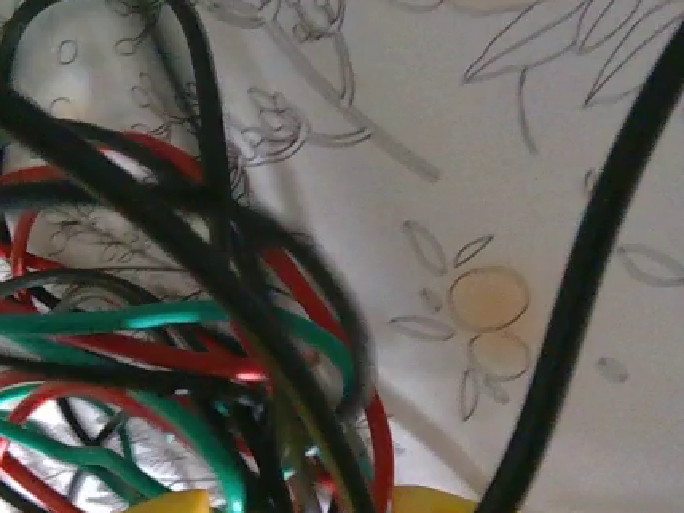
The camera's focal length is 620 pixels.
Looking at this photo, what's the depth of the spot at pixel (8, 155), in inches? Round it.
Approx. 5 in

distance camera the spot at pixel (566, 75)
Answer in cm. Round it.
Approx. 9 cm

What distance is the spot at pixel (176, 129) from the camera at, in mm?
Approx. 118 mm

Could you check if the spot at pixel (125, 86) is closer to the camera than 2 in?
No

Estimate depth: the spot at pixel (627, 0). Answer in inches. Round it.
Approx. 3 in

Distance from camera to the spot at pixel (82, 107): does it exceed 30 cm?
No

